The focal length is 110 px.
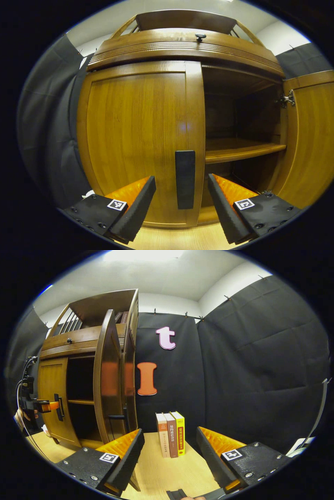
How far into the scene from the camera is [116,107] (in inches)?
7.93

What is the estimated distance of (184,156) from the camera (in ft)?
0.539

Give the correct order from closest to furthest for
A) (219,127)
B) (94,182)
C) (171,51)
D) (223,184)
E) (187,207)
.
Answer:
1. (223,184)
2. (187,207)
3. (171,51)
4. (94,182)
5. (219,127)

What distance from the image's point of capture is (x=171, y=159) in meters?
0.196

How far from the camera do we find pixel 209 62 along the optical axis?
190 millimetres

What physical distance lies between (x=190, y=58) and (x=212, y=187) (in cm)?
25.8

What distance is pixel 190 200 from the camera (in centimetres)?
16.0

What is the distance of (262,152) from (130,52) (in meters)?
0.394

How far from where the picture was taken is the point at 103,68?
0.204 meters

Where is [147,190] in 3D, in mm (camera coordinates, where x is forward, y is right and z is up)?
(109, -25, -88)

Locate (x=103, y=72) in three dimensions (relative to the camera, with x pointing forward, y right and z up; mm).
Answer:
(200, -149, 134)

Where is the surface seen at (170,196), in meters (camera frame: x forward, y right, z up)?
(0.193, 0.004, -0.174)

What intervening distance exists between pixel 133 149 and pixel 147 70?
177 millimetres

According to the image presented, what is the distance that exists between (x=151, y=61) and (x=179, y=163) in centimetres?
23.1

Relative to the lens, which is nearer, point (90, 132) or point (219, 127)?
point (90, 132)

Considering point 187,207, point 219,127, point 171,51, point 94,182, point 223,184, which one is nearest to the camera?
point 223,184

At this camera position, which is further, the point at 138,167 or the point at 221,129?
the point at 221,129

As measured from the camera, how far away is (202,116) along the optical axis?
194mm

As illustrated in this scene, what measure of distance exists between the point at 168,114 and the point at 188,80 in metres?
0.082

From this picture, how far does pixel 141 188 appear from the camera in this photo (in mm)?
107

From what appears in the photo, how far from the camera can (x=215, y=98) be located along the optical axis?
0.498m

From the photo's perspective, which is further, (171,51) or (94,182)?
(94,182)

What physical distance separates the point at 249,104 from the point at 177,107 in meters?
0.392
